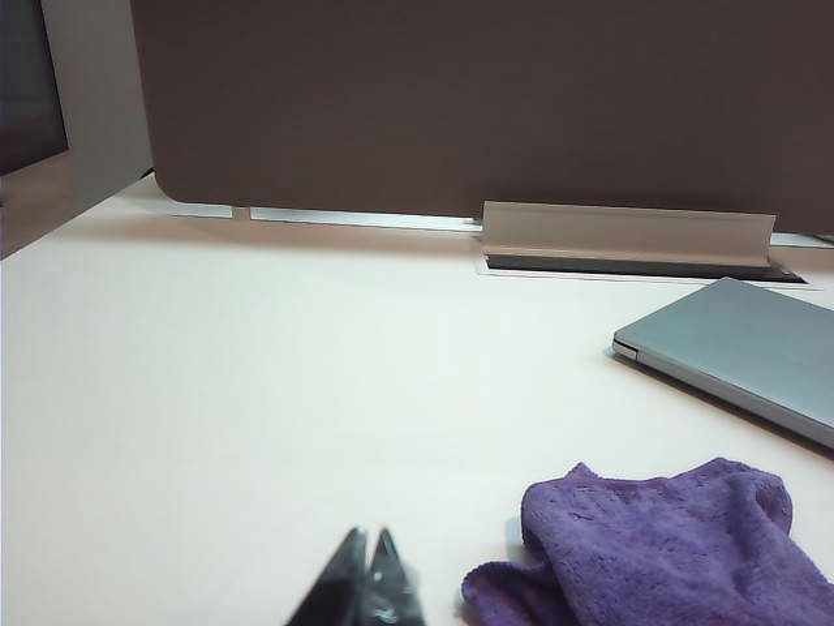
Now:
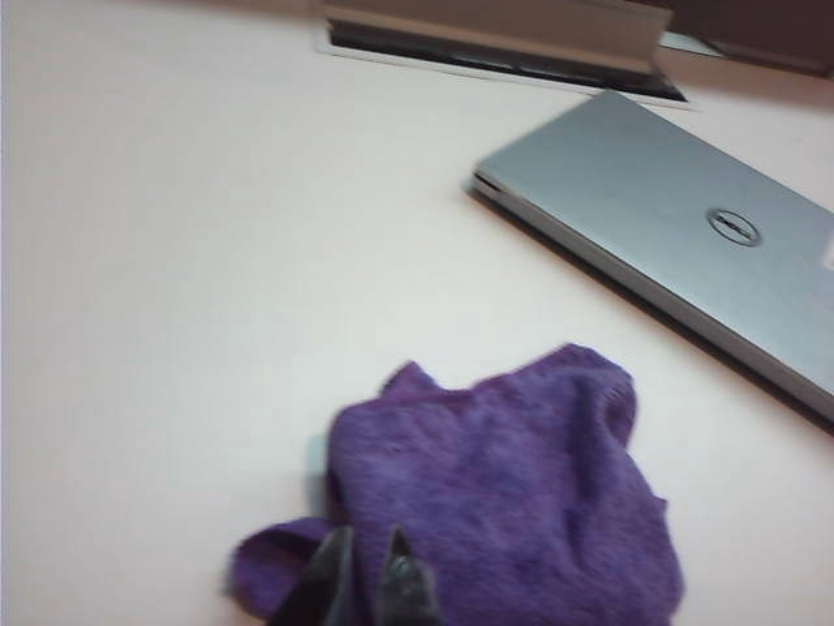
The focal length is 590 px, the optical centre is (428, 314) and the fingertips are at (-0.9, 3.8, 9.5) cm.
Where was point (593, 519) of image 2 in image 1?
[757, 571]
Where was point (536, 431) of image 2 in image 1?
[698, 518]
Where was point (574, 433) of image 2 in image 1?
[731, 518]
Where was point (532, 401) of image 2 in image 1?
[691, 498]
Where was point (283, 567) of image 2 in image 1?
[500, 598]
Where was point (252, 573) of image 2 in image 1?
[476, 600]
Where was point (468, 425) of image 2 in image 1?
[636, 512]
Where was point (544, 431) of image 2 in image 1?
[705, 518]
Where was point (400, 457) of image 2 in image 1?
[581, 521]
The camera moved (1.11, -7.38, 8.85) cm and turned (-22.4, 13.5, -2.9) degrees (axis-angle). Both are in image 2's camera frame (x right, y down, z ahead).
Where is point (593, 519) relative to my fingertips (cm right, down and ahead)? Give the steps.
Same point in image 1: (757, 571)
Lens distortion: small
With the camera's turn undone = (757, 571) rotated by (22.4, -13.5, 2.9) degrees = (568, 324)
Disparity in y = 324 − 519 = -195 px
Pixels from centre = 324 − 314 = 10 px
Depth = (focal length × move down − pixels from centre × move ahead) ÷ disparity = (590 × (-7.38) − 10 × 8.85) ÷ (-195) = (-4354.2 − 88.5) ÷ (-195) = -4442.7 ÷ (-195) = 22.8 cm
Right of the camera = (x − centre x) × depth ÷ focal length = (593 − 428) × 22.8 ÷ 590 = 6.4 cm
Down from the camera = (y − centre y) × depth ÷ focal length = (519 − 314) × 22.8 ÷ 590 = 7.9 cm
Offset = (right, down, depth) − fingertips = (6.4, 7.9, 22.8) − (-0.9, 3.8, 9.5) = (7.3, 4.1, 13.3) cm
Between the fingers? no
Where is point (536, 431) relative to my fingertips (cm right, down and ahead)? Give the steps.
Same point in image 1: (698, 518)
Lens distortion: small
With the camera's turn undone = (698, 518) rotated by (22.4, -13.5, 2.9) degrees = (529, 282)
Disparity in y = 282 − 431 = -149 px
Pixels from centre = 282 − 314 = -32 px
Depth = (focal length × move down − pixels from centre × move ahead) ÷ disparity = (590 × (-7.38) − (-32) × 8.85) ÷ (-149) = (-4354.2 − (-283.2)) ÷ (-149) = -4071 ÷ (-149) = 27.3 cm
Right of the camera = (x − centre x) × depth ÷ focal length = (536 − 428) × 27.3 ÷ 590 = 5.0 cm
Down from the camera = (y − centre y) × depth ÷ focal length = (431 − 314) × 27.3 ÷ 590 = 5.4 cm
Offset = (right, down, depth) − fingertips = (5.0, 5.4, 27.3) − (-0.9, 3.8, 9.5) = (5.9, 1.6, 17.8) cm
Between the fingers? no
